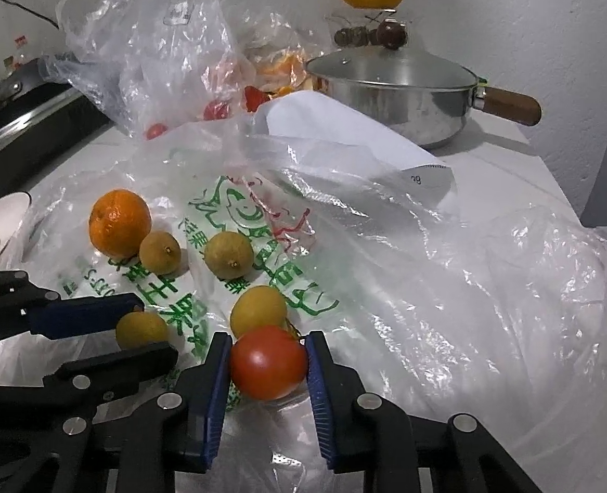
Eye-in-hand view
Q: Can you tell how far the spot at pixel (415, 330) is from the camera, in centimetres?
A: 13.7 cm
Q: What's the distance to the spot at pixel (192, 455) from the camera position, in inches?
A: 2.3 in
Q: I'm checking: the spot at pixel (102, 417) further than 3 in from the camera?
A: Yep
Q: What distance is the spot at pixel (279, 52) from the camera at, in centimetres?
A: 35.2 cm
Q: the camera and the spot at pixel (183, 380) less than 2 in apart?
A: Nope
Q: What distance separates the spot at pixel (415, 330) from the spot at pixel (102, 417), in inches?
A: 6.0 in
